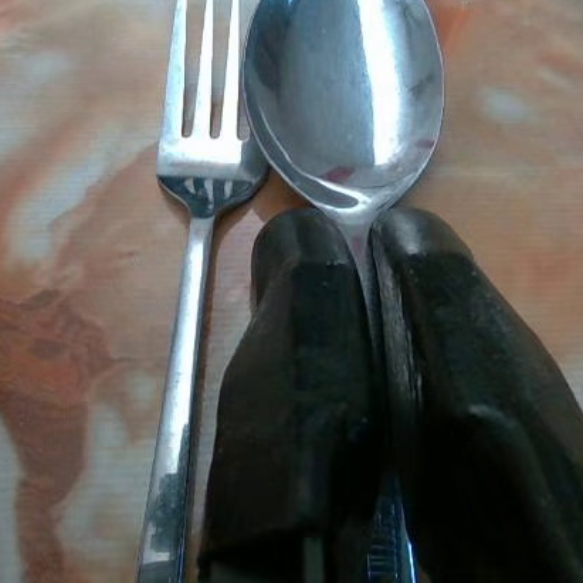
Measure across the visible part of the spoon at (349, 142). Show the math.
Actual span ≈ 3.8 cm
Opposite edges: (250, 118), (426, 162)
Span in pixels = √((426 - 250)² + (162 - 118)²) = 181 px
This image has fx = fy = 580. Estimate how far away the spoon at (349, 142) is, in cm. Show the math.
Depth = focal length · actual span / span in pixels = 580 · 3.8 / 181 = 12.2 cm
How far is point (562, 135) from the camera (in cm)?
12.9
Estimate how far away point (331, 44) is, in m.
0.12
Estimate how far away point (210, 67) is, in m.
0.13
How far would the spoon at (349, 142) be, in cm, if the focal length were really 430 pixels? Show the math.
Depth = focal length · actual span / span in pixels = 430 · 3.8 / 181 = 9.0 cm
